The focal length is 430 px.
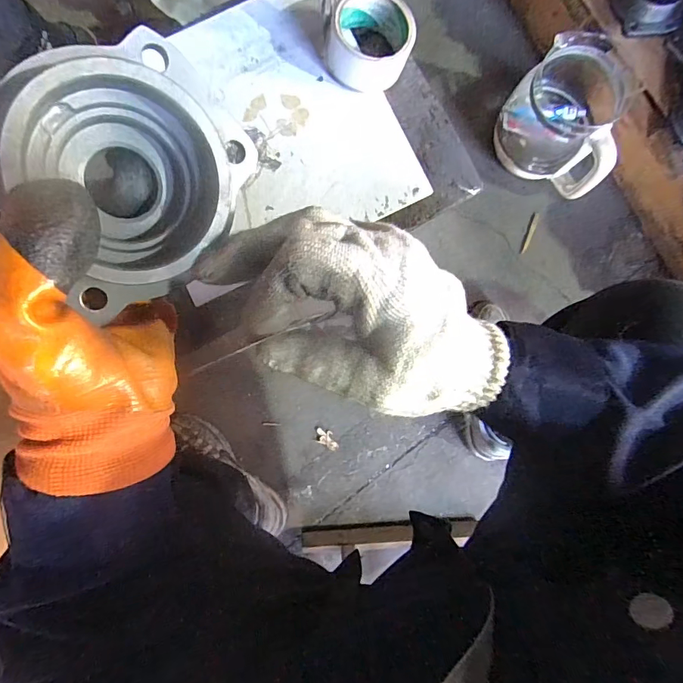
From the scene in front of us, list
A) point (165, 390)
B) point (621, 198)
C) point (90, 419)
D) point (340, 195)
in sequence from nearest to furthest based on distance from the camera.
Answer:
point (90, 419)
point (165, 390)
point (340, 195)
point (621, 198)

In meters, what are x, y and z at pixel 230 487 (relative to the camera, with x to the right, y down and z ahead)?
(-0.087, 0.116, 0.336)

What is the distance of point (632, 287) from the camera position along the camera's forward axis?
0.350 meters

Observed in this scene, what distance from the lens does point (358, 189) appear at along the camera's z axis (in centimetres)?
50.9

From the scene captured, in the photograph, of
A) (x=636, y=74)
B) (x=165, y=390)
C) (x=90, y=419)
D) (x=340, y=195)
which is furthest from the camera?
(x=636, y=74)

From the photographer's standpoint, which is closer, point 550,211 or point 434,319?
point 434,319

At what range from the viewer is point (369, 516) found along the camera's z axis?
2.550 ft

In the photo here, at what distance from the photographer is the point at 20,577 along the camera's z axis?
0.700 feet

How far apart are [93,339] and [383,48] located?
0.527 metres

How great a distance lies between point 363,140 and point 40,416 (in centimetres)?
46.0

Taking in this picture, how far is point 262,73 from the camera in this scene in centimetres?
51.4

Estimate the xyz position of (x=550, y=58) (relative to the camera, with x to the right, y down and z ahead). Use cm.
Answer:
(31.8, -43.1, 68.4)

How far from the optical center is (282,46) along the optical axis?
51.6cm

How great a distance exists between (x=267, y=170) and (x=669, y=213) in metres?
0.737

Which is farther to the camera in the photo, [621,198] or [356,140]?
[621,198]

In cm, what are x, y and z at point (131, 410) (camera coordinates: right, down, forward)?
(-9.1, 3.0, 18.4)

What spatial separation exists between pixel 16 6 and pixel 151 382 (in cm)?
65.1

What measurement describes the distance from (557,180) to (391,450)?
1.893 ft

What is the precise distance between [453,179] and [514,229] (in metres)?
0.371

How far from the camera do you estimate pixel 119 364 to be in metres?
0.183

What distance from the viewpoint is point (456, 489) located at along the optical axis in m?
0.793

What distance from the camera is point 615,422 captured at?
218mm

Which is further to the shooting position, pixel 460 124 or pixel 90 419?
pixel 460 124
